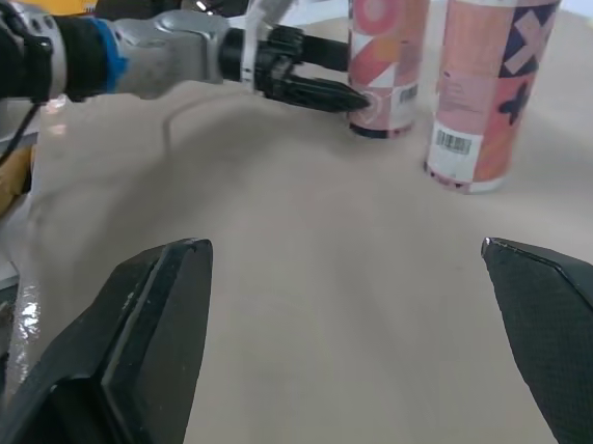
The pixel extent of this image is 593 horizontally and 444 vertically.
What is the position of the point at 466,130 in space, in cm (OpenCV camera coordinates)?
(11.6, -6.3, 27.3)

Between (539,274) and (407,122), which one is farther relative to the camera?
(407,122)

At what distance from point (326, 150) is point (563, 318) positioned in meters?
0.29

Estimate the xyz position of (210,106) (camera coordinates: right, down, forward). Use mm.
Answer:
(-90, -121, 424)

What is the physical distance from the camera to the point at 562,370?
0.07 m

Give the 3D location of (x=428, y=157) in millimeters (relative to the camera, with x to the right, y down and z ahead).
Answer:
(104, -51, 317)

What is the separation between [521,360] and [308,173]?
257 millimetres

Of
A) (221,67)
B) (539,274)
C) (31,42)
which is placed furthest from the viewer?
(221,67)

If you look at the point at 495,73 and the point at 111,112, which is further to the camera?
the point at 111,112

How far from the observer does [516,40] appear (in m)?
0.23

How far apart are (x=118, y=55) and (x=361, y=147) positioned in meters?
0.21

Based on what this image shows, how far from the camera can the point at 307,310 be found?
22.9 cm

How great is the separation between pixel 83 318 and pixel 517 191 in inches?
12.28

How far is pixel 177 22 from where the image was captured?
34.7 centimetres

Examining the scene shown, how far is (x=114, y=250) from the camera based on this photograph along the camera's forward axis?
27.7 cm

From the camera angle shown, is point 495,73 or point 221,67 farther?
point 221,67

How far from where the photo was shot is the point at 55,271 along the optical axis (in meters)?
0.27

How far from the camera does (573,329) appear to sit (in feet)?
0.22

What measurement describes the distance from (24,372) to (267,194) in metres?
0.18

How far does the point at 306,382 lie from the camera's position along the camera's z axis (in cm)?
19.8

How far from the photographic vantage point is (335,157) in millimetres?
343

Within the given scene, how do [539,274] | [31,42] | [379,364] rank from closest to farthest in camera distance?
[539,274] < [379,364] < [31,42]

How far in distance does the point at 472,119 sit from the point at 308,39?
7.37 inches
